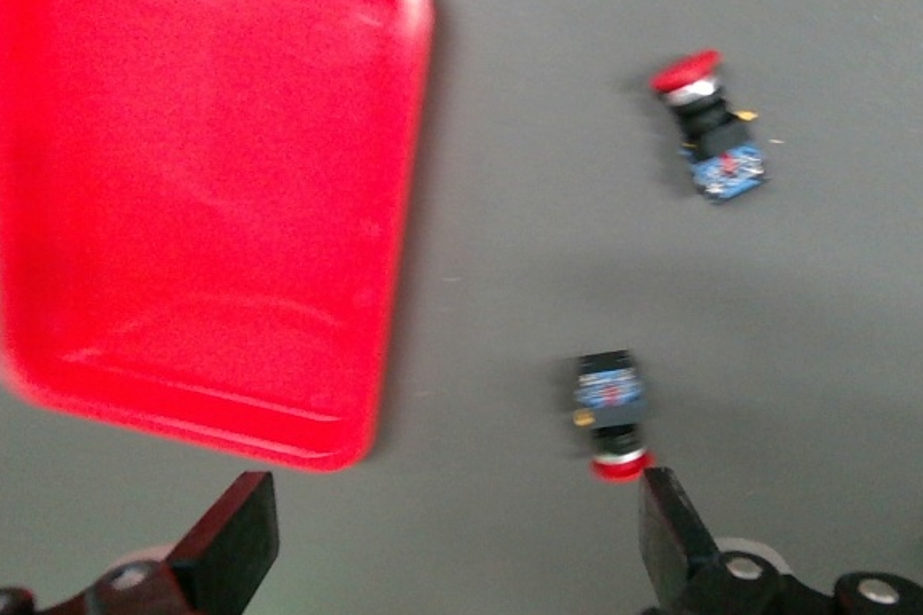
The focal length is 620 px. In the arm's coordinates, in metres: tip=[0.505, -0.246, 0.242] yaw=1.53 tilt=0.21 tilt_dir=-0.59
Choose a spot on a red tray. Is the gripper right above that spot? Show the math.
Red tray: pixel (203, 74)
Going straight down, the gripper lands at: (524, 272)
Error right in the picture ≈ -0.199 m
Error up in the picture ≈ 0.126 m
Picture right, in the arm's axes = (cos(yaw), sin(yaw)) = (cos(1.53), sin(1.53)) = (0.041, 0.999)
Picture up, in the arm's axes = (-sin(yaw), cos(yaw)) = (-0.999, 0.041)
Move = error right × picture right + error up × picture up = -0.199 × (0.041, 0.999) + 0.126 × (-0.999, 0.041) = (-0.134, -0.194) m
Goal = tip + move = (0.505, -0.246) + (-0.134, -0.194) = (0.371, -0.440) m
Distance to move = √((-0.134)² + (-0.194)²) = 0.236 m
Lined up (within 0.02 m)? 0.236 ≥ 0.02, so no
